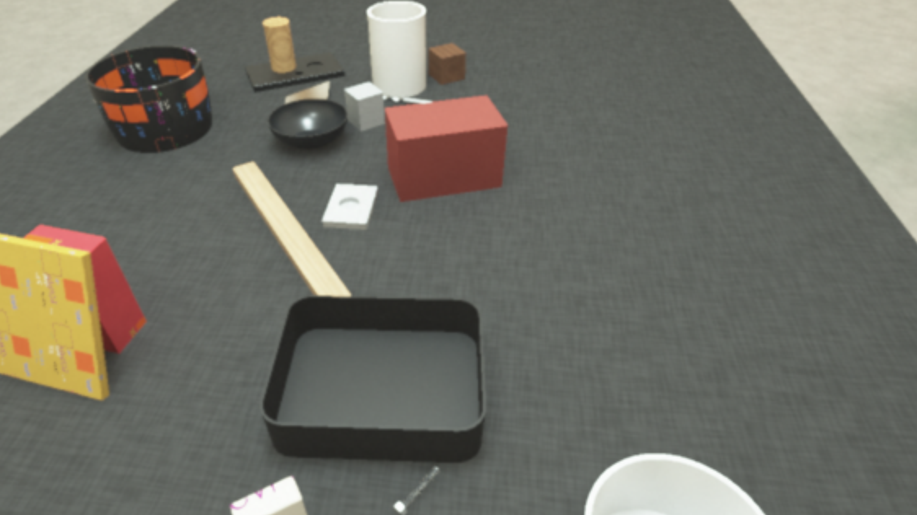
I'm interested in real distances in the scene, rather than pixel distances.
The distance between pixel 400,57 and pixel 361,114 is 0.105 m.
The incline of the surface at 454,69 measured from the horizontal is 90°.
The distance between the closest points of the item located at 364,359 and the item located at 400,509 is 0.006 m.
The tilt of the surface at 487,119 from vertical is 89°.
